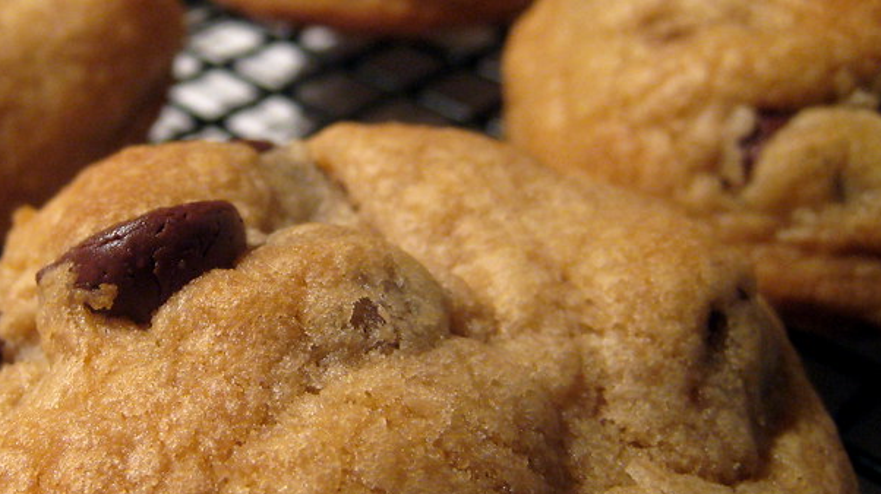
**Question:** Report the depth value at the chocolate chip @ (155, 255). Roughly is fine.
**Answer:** 10 centimetres

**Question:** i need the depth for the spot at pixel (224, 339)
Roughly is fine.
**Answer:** 9 centimetres

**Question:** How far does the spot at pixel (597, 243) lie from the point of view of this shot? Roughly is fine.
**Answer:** 11 centimetres

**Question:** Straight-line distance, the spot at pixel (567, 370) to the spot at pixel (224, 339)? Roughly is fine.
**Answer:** 2 centimetres

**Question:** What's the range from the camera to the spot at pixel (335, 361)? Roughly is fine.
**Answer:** 10 centimetres

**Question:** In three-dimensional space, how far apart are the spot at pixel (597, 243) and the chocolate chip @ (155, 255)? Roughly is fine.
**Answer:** 3 centimetres

